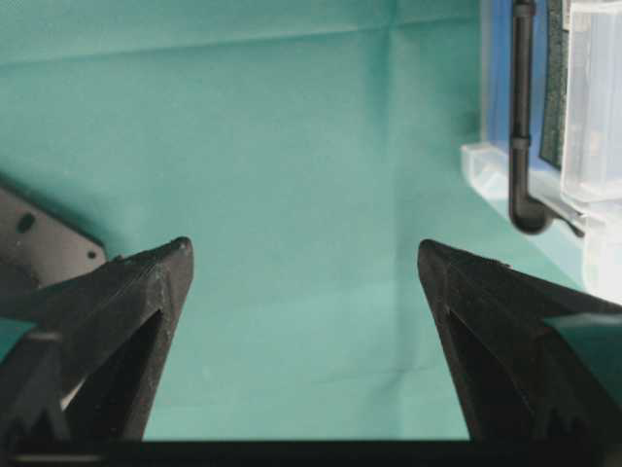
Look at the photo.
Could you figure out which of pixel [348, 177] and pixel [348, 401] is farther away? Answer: pixel [348, 401]
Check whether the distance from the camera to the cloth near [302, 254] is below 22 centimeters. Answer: No.
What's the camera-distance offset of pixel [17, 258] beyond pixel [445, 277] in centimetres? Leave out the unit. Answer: 22.4
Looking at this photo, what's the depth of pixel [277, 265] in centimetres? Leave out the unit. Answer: 41.3
